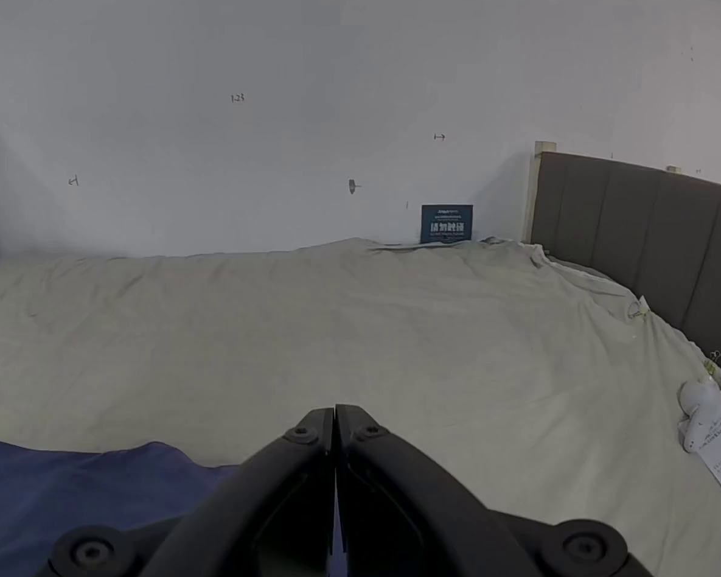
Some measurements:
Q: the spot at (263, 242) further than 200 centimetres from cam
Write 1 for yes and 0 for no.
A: 0
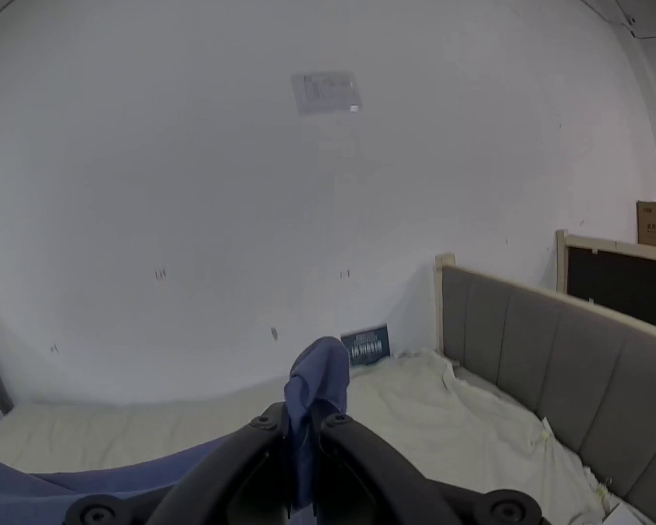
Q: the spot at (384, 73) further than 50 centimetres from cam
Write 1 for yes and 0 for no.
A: 1
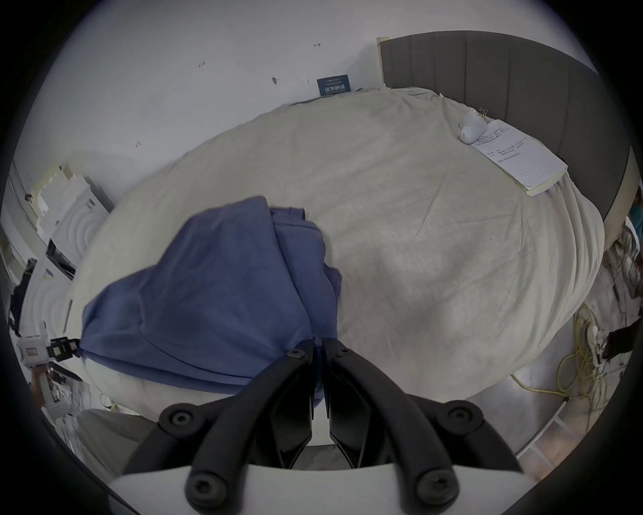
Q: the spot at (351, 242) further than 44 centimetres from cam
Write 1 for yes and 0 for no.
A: 0
